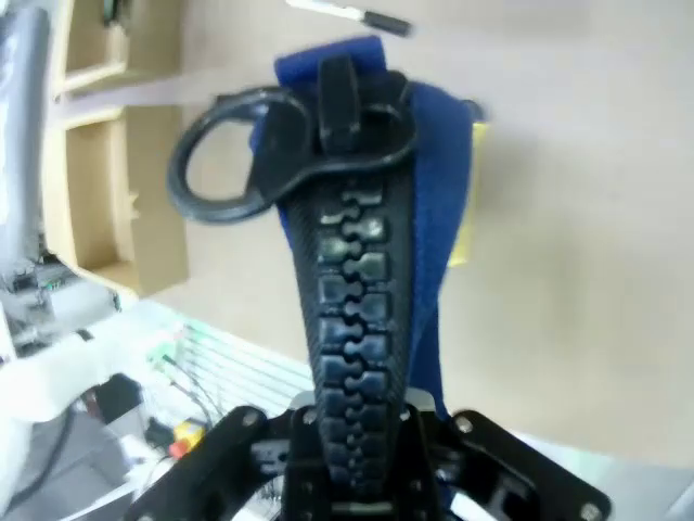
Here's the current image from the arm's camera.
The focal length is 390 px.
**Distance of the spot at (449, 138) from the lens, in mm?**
89 mm.

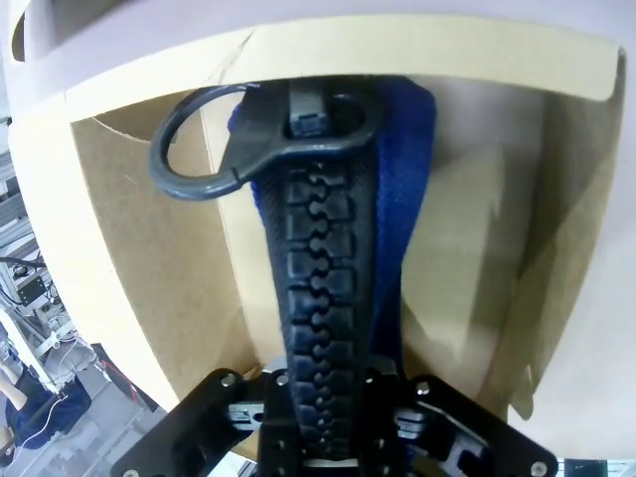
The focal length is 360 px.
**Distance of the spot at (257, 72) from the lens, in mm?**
78 mm.

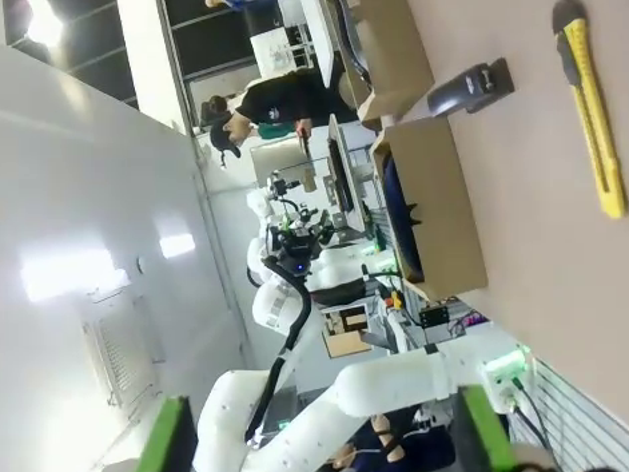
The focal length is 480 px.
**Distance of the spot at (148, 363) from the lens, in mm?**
3479 mm.

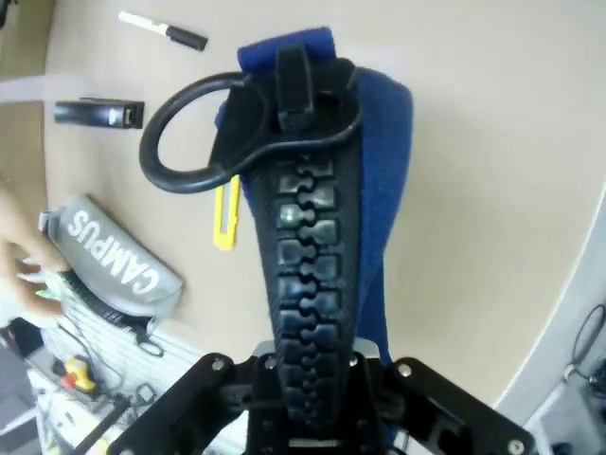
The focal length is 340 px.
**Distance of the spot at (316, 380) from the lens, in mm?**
81 mm.

